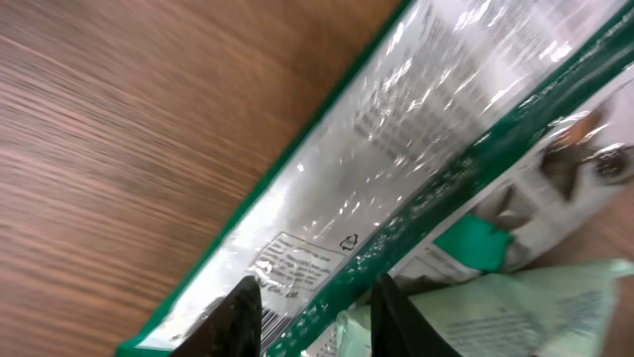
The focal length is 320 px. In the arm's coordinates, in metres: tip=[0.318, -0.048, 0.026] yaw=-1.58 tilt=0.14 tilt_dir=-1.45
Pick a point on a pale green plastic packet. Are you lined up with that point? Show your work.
Pale green plastic packet: pixel (531, 312)
Where the gripper would land: (303, 226)
Error right in the image ~ 0.094 m
Error up in the image ~ -0.036 m
Image right, in the arm's axes = (cos(yaw), sin(yaw)) = (cos(-1.58), sin(-1.58)) = (-0.009, -1.000)
Image up, in the arm's axes = (-sin(yaw), cos(yaw)) = (1.000, -0.009)
Move = error right * image right + error up * image up = 0.094 * (-0.009, -1.000) + (-0.036) * (1.000, -0.009) = (-0.037, -0.094) m
Target = tip + move = (0.318, -0.048) + (-0.037, -0.094) = (0.281, -0.142) m
Distance to move = sqrt((-0.037)**2 + (-0.094)**2) = 0.101 m
Lined up (within 0.02 m)? 0.101 >= 0.02, so no
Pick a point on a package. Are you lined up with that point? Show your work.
Package: pixel (474, 72)
Where the gripper would land: (303, 226)
Error right in the image ~ 0.058 m
Error up in the image ~ 0.059 m
Image right, in the arm's axes = (cos(yaw), sin(yaw)) = (cos(-1.58), sin(-1.58)) = (-0.009, -1.000)
Image up, in the arm's axes = (-sin(yaw), cos(yaw)) = (1.000, -0.009)
Move = error right * image right + error up * image up = 0.058 * (-0.009, -1.000) + 0.059 * (1.000, -0.009) = (0.058, -0.059) m
Target = tip + move = (0.318, -0.048) + (0.058, -0.059) = (0.376, -0.107) m
Distance to move = sqrt(0.058**2 + (-0.059)**2) = 0.083 m
Lined up (within 0.02 m)? 0.083 >= 0.02, so no
